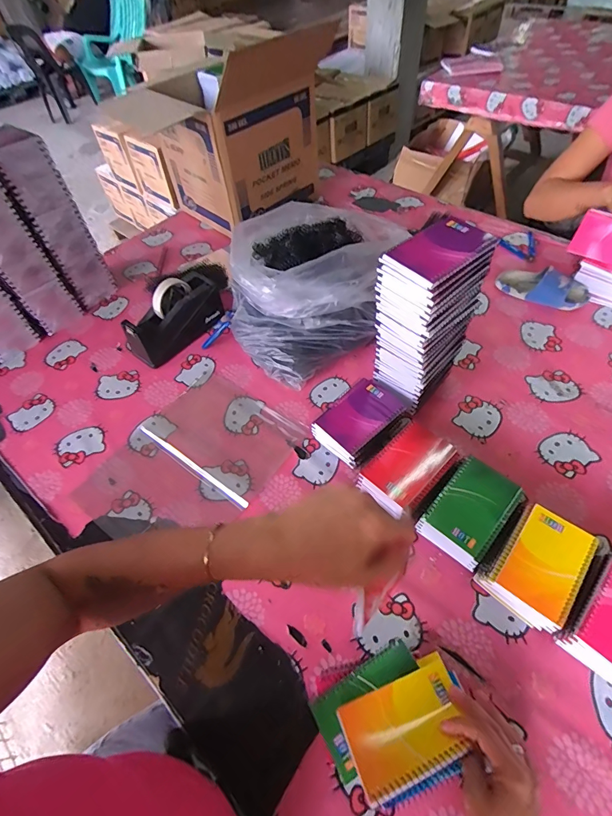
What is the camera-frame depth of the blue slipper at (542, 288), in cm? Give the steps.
Edges: (498, 275), (589, 297)
True size parallel to the image plane ≈ 20.1 cm
Size in pixels = √((589 − 498)² + (297 − 275)²) = 94 px
Focal length ≈ 400 px
Depth = focal length × true size / size in pixels = 400 × 20.1 / 94 = 85.5 cm
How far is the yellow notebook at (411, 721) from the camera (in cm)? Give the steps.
Edges: (343, 735), (455, 680)
True size parallel to the image plane ≈ 13.5 cm
Size in pixels = √((455 − 343)² + (735 − 680)²) = 125 px
Depth = focal length × true size / size in pixels = 400 × 13.5 / 125 = 43.2 cm
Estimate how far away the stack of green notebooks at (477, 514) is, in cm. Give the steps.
Edges: (500, 474), (443, 551)
True size parallel to the image plane ≈ 13.8 cm
Size in pixels = √((500 − 443)² + (551 − 474)²) = 96 px
Depth = focal length × true size / size in pixels = 400 × 13.8 / 96 = 57.5 cm
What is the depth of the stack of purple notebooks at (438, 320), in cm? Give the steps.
Edges: (456, 218), (397, 392)
True size parallel to the image plane ≈ 29.0 cm
Size in pixels = √((456 − 397)² + (392 − 218)²) = 184 px
Depth = focal length × true size / size in pixels = 400 × 29.0 / 184 = 63.0 cm
